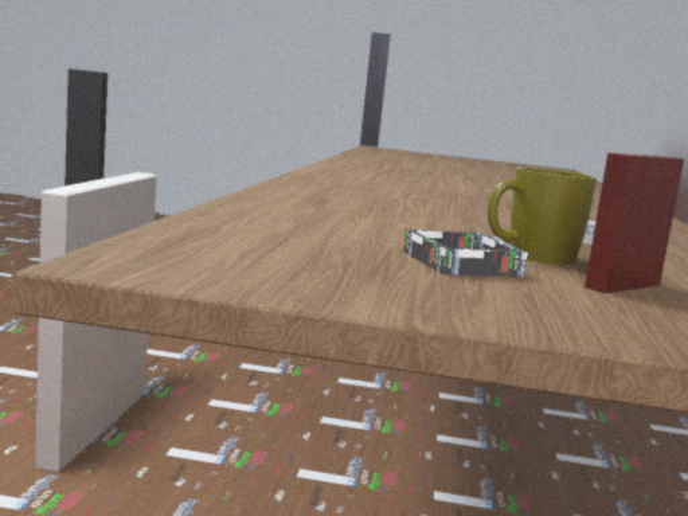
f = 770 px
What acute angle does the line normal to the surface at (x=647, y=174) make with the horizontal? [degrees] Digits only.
0
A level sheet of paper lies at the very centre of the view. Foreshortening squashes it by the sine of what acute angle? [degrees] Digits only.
12
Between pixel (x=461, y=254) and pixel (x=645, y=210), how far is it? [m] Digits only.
0.164
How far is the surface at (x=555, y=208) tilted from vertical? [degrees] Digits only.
2
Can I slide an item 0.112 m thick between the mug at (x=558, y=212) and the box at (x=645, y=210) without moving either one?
nope
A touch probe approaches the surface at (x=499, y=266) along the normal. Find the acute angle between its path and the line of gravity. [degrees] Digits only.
90
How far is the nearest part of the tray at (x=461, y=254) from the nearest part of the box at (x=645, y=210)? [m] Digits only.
0.053
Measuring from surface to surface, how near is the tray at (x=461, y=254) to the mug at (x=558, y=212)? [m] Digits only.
0.011
